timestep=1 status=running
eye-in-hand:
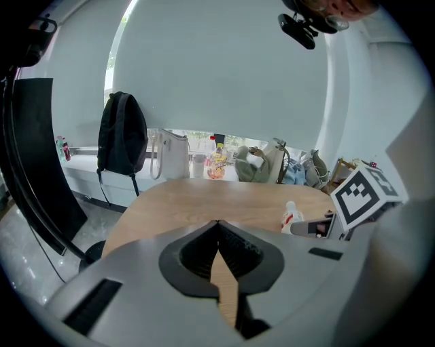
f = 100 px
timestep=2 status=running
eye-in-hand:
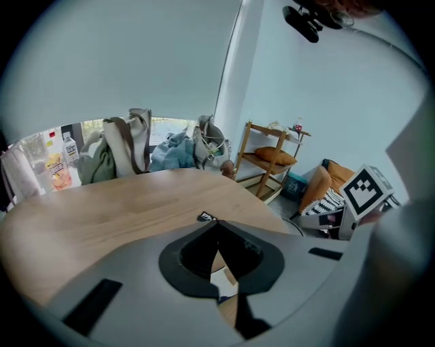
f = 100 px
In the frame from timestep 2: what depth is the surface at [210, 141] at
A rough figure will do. 63 cm
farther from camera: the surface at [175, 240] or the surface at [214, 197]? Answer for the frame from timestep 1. the surface at [214, 197]
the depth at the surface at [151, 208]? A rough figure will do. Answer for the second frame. 21 cm
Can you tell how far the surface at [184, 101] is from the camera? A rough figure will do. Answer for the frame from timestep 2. 52 cm
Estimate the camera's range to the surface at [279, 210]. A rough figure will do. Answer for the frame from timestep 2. 93 cm
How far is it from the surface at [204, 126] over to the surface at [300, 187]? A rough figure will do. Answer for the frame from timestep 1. 68 cm
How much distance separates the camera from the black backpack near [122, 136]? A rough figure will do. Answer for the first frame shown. 38 cm
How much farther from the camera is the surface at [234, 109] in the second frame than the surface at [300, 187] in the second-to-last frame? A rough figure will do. 10 cm
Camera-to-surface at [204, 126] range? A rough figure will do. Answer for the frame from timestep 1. 61 cm
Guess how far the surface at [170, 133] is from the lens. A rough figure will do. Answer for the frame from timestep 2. 51 cm
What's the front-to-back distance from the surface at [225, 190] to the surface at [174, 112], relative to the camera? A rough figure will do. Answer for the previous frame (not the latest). 16 cm
